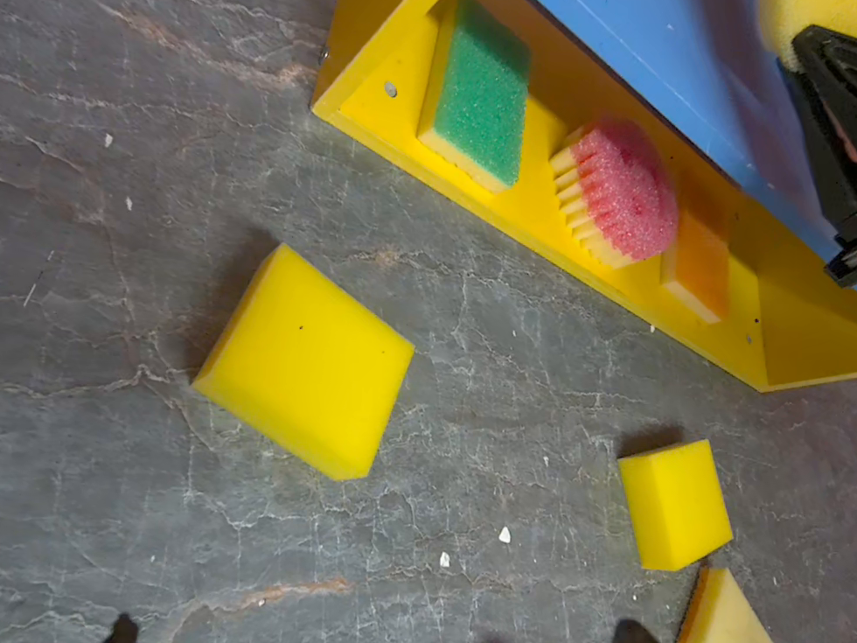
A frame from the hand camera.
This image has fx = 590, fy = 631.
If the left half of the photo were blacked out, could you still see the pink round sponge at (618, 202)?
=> yes
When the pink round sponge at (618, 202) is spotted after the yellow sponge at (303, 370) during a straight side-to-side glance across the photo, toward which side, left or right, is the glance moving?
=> right
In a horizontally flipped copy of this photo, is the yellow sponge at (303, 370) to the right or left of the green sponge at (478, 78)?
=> right
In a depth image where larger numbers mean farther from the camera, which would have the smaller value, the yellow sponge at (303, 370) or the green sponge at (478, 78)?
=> the yellow sponge
